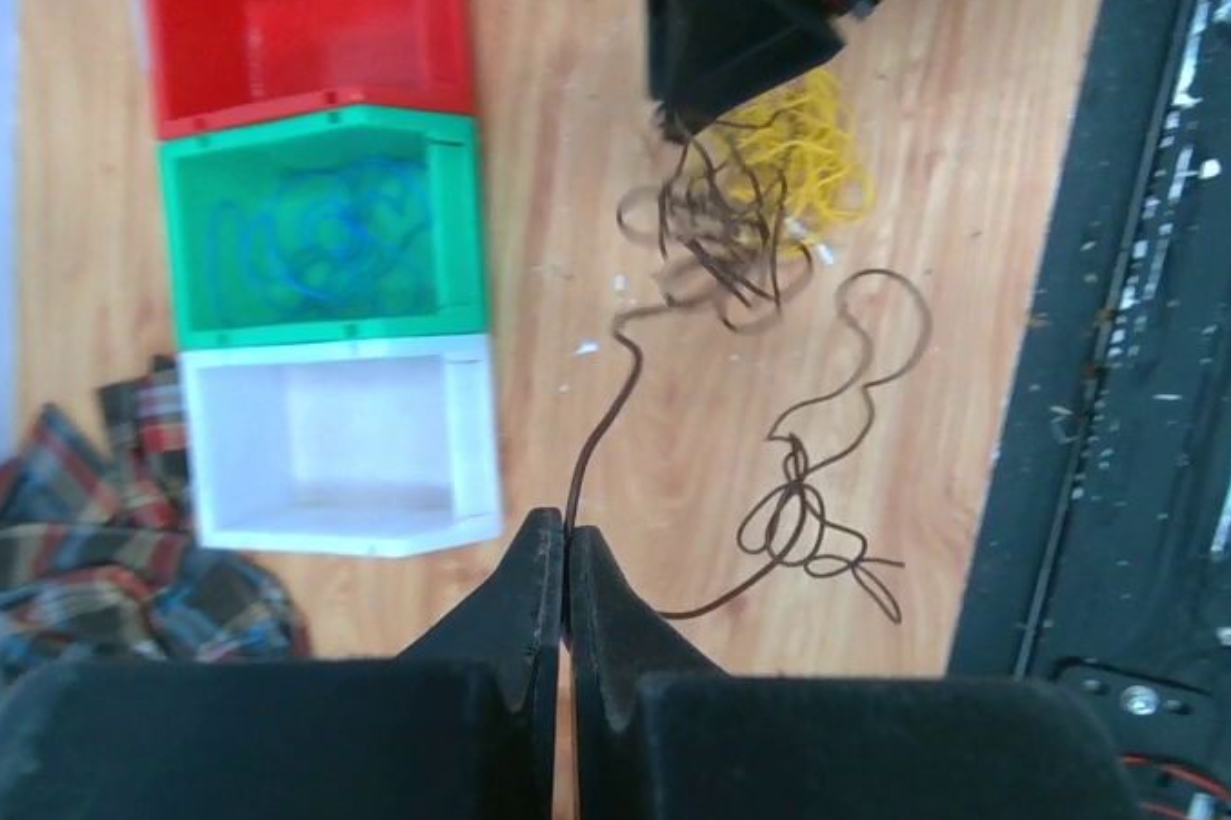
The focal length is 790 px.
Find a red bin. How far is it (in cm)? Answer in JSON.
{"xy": [270, 51], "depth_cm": 50.7}
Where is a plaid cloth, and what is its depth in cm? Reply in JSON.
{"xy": [66, 550], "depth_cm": 58.3}
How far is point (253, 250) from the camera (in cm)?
50.9
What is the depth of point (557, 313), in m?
0.468
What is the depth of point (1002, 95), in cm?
37.9
